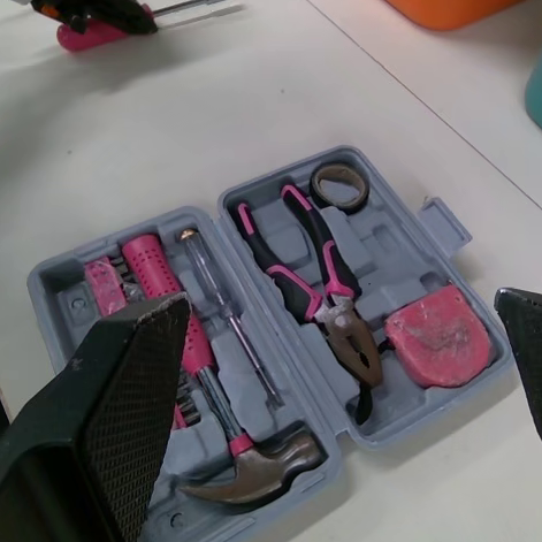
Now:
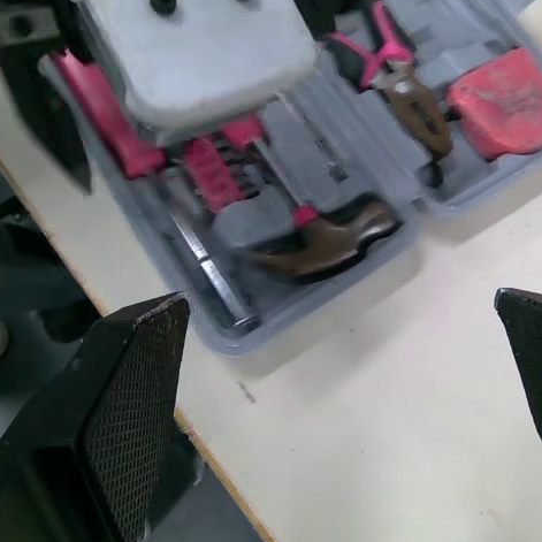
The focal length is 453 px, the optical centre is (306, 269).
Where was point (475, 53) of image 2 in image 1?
[410, 289]
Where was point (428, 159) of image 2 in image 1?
[358, 391]
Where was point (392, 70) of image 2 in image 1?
[334, 304]
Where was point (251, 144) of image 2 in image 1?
[201, 372]
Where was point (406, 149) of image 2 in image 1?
[339, 380]
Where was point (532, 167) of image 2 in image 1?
[455, 402]
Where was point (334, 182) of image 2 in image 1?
[269, 410]
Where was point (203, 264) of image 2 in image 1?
hidden
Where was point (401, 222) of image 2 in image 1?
[326, 455]
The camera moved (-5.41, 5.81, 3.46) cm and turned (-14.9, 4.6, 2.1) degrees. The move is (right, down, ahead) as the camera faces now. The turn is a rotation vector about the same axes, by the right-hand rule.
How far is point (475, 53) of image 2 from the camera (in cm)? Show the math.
Same point in image 1: (410, 289)
Lens distortion: small
Without the rotation = (410, 289) rotated by (14.9, -4.6, -2.1) degrees = (373, 167)
Shift in y = 167 − 53 = 114 px
Pixels from centre = 167 − 269 = -102 px
Depth = (focal length × move down − pixels from centre × move ahead) / shift = (453 × 5.81 − (-102) × 3.46) / 114 = (2631.93 − (-352.92)) / 114 = 2984.85 / 114 = 26.2 cm
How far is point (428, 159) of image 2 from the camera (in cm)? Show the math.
Same point in image 1: (358, 391)
Lens distortion: small
Without the rotation = (358, 391) rotated by (14.9, -4.6, -2.1) degrees = (322, 269)
Shift in y = 269 − 159 = 110 px
Pixels from centre = 269 − 269 = 0 px
Depth = (focal length × move down − pixels from centre × move ahead) / shift = (453 × 5.81 − 0 × 3.46) / 110 = (2631.93 − 0) / 110 = 2631.93 / 110 = 23.9 cm
